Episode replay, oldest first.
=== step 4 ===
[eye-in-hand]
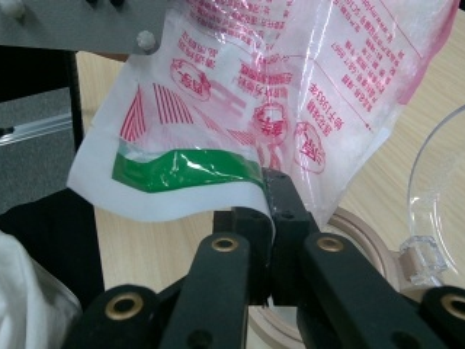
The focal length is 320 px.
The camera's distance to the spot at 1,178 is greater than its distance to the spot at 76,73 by 78.2 centimetres.
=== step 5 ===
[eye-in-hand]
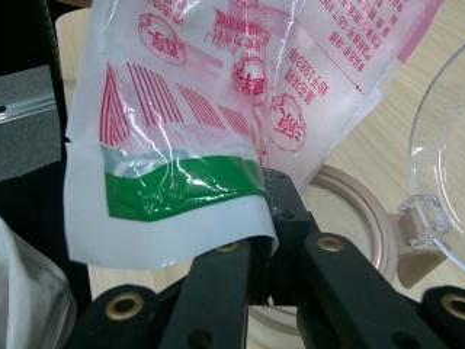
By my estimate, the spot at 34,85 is 131.7 centimetres from the camera.
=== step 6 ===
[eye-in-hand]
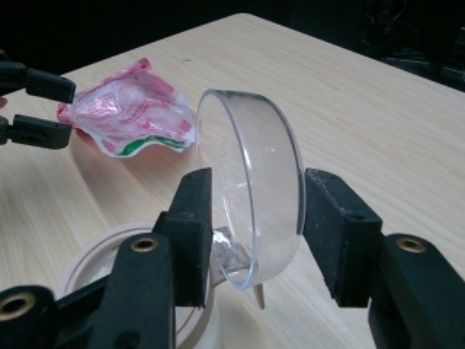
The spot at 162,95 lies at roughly 39.2 centimetres from the camera.
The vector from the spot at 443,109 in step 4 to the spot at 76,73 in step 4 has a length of 41.6 centimetres.
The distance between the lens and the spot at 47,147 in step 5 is 112.5 centimetres.
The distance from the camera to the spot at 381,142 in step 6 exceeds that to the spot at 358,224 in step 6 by 29.0 centimetres.
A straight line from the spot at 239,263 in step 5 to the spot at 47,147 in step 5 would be 125.5 centimetres long.
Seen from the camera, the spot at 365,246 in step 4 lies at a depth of 16.6 centimetres.
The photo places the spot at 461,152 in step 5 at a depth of 27.5 centimetres.
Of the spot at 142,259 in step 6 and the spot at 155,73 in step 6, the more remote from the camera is the spot at 155,73 in step 6.
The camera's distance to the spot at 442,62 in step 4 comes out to 41.7 centimetres.
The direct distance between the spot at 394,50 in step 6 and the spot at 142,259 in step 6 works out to 199.6 centimetres.
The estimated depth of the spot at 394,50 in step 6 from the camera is 170.7 centimetres.
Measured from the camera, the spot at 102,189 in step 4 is 11.5 centimetres away.
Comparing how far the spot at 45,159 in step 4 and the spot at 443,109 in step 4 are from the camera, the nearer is the spot at 443,109 in step 4.
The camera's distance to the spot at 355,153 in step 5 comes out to 28.1 centimetres.
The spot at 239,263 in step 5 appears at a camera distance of 6.9 centimetres.
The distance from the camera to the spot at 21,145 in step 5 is 113.8 centimetres.
